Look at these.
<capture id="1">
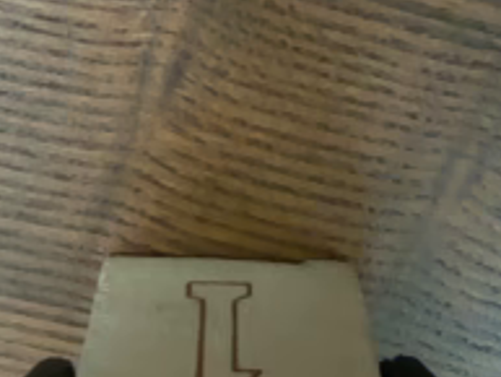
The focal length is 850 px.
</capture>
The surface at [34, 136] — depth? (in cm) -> 9.8
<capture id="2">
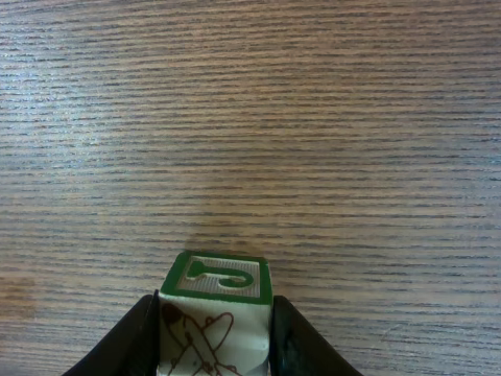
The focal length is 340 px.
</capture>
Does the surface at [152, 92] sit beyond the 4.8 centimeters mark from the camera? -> Yes.
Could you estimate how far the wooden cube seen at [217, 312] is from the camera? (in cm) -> 8.5
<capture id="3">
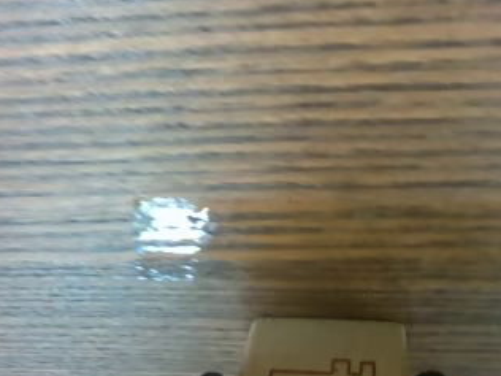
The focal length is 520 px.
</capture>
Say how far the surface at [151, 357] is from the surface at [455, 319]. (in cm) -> 6.5
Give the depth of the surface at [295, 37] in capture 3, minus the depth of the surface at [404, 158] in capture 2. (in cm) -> -3.6
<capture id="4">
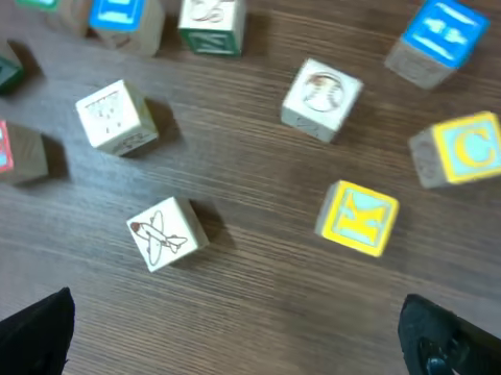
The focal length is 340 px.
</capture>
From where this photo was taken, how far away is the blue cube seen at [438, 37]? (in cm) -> 17.3
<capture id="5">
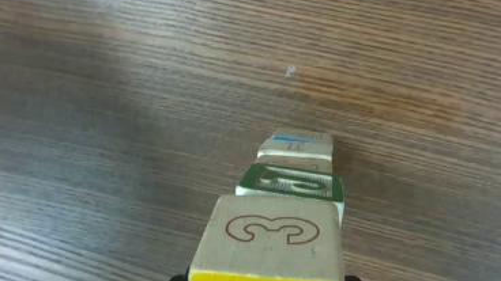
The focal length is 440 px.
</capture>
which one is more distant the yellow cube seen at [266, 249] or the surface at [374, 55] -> surface at [374, 55]
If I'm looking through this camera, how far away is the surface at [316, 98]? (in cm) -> 23.2
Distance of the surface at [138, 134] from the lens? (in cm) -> 25.3
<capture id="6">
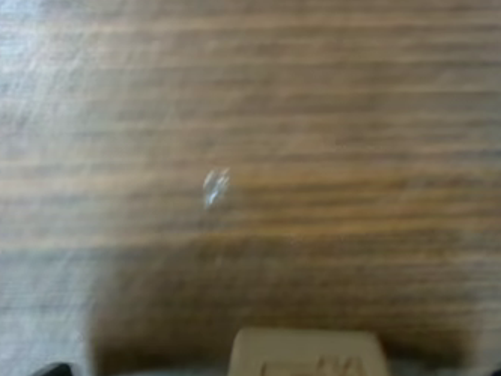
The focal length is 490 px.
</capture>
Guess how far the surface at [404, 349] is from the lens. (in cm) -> 9.9
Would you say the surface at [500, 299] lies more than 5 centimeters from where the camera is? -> Yes.
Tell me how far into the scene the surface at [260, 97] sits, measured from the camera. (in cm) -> 8.9
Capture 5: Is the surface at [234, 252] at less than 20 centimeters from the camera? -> Yes.
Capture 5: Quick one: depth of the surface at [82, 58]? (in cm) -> 25.1
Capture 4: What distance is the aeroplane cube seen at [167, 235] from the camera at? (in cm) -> 17.4
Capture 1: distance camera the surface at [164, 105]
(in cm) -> 9.6
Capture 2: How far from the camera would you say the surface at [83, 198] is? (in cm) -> 11.2
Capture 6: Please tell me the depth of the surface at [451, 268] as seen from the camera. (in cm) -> 9.4
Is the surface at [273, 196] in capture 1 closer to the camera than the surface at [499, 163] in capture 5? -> Yes.
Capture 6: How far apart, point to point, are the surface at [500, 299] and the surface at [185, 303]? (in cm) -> 6.4
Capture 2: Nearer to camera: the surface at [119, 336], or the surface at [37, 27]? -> surface at [119, 336]
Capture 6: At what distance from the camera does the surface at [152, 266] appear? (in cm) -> 9.8
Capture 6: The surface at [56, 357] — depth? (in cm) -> 10.5
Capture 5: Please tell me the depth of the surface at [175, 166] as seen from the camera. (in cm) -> 25.3
